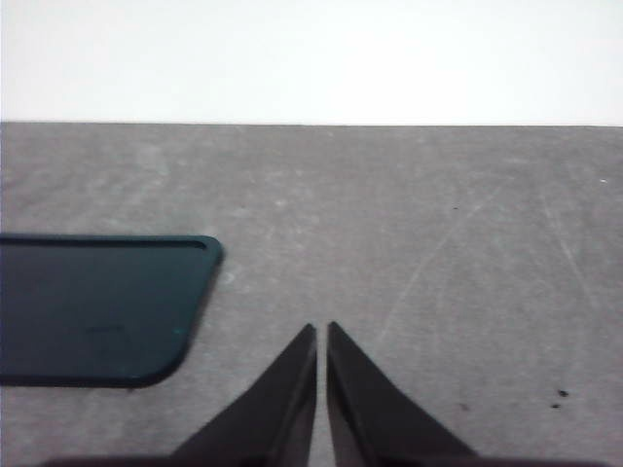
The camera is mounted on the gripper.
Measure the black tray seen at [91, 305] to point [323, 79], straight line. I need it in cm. It's about 46.6 centimeters.
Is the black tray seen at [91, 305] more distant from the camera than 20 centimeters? yep
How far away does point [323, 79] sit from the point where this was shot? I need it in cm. It's 65.1 centimeters away.
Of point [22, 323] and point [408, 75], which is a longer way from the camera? It's point [408, 75].
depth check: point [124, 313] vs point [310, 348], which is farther The farther one is point [124, 313].
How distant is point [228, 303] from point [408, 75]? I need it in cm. Roughly 46.8 centimeters in a straight line.
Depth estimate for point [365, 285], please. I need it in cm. It's roughly 34.2 centimeters from the lens.
